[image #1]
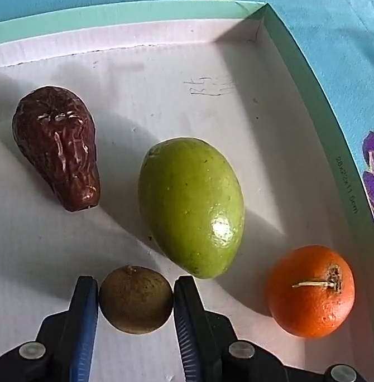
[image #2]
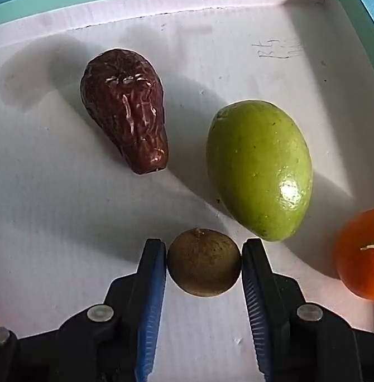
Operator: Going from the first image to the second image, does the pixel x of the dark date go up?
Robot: yes
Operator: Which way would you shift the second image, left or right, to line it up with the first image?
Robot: left
